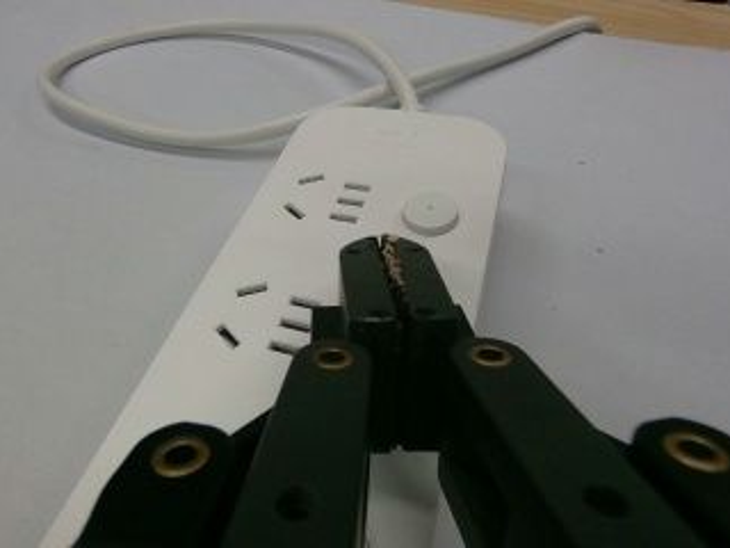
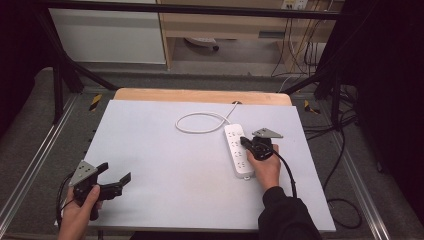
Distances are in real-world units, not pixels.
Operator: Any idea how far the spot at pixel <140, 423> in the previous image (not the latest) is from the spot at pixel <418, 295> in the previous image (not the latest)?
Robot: I get 6.4 centimetres.
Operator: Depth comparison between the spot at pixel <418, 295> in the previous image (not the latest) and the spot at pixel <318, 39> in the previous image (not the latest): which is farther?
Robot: I'd go with the spot at pixel <318, 39> in the previous image (not the latest).
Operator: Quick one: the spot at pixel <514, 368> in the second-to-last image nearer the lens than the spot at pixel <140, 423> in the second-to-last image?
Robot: yes
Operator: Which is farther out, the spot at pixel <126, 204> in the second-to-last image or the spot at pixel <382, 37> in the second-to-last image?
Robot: I think the spot at pixel <382, 37> in the second-to-last image.
